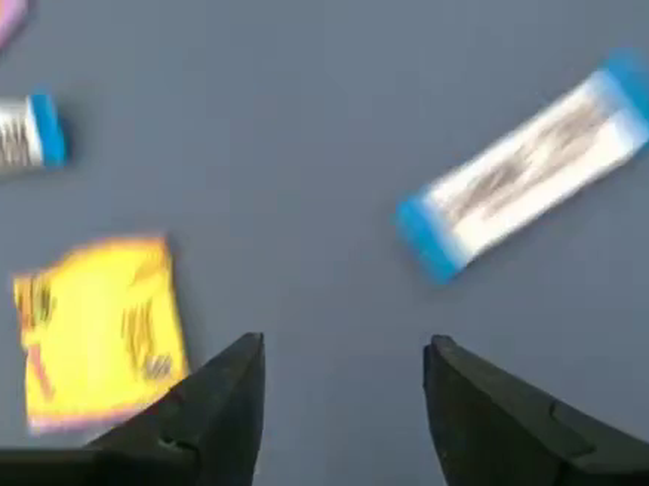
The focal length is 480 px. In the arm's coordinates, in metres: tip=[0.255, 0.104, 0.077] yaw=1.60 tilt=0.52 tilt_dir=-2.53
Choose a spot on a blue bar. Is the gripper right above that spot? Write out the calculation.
Blue bar: pixel (538, 148)
Where the gripper would land: (392, 331)
Offset right in the picture ≈ 0.053 m
Offset up in the picture ≈ 0.064 m
Picture right, in the arm's axes = (cos(yaw), sin(yaw)) = (cos(1.60), sin(1.60)) = (-0.029, 1.000)
Picture up, in the arm's axes = (-sin(yaw), cos(yaw)) = (-1.000, -0.029)
Move = offset right * picture right + offset up * picture up = 0.053 * (-0.029, 1.000) + 0.064 * (-1.000, -0.029) = (-0.066, 0.051) m
New position = tip + move = (0.255, 0.104) + (-0.066, 0.051) = (0.189, 0.155) m
Distance to move = sqrt((-0.066)^2 + 0.051^2) = 0.083 m
Lined up (within 0.02 m)? 0.083 >= 0.02, so no
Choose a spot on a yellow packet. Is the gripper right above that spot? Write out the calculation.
Yellow packet: pixel (101, 334)
Where the gripper would land: (392, 331)
Offset right in the picture ≈ -0.119 m
Offset up in the picture ≈ -0.003 m
Picture right, in the arm's axes = (cos(yaw), sin(yaw)) = (cos(1.60), sin(1.60)) = (-0.029, 1.000)
Picture up, in the arm's axes = (-sin(yaw), cos(yaw)) = (-1.000, -0.029)
Move = offset right * picture right + offset up * picture up = -0.119 * (-0.029, 1.000) + (-0.003) * (-1.000, -0.029) = (0.006, -0.119) m
New position = tip + move = (0.255, 0.104) + (0.006, -0.119) = (0.261, -0.015) m
Distance to move = sqrt(0.006^2 + (-0.119)^2) = 0.119 m
Lined up (within 0.02 m)? 0.119 >= 0.02, so no
